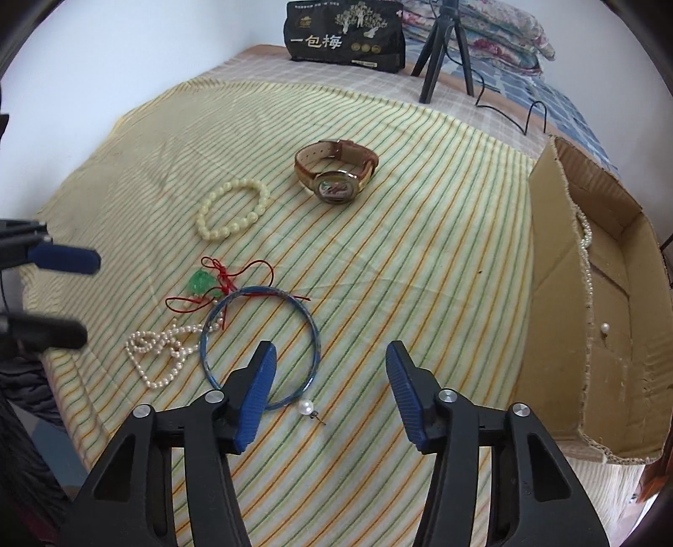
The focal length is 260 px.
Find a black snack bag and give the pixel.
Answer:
[345, 35]

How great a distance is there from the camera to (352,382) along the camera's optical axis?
125mm

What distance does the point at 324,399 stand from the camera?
121mm

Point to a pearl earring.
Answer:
[605, 327]

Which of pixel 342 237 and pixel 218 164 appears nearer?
pixel 342 237

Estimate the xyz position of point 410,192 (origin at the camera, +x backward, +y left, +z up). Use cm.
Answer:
(-18.3, -6.0, 6.7)

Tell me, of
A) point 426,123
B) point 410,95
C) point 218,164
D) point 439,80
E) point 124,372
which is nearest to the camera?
point 124,372

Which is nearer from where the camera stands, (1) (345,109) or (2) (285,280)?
(2) (285,280)

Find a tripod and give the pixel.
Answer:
(441,46)

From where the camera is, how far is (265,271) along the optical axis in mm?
156

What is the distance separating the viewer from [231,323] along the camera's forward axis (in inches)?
5.57

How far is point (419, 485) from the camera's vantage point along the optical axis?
9.6cm

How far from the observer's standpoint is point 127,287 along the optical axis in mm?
155

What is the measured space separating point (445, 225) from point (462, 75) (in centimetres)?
56.9

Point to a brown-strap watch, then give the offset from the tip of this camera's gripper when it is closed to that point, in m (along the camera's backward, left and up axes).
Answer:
[336, 175], offset (-0.033, -0.003, 0.106)

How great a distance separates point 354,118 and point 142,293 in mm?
260

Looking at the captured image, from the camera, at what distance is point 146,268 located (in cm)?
16.2

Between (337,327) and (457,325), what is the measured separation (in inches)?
2.74

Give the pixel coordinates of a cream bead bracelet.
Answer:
(233, 214)

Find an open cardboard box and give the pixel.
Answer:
(605, 294)

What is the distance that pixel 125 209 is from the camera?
19.5 centimetres

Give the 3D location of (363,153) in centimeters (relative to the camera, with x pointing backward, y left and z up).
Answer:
(-18.3, -2.5, 9.8)

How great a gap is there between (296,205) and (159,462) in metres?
0.17
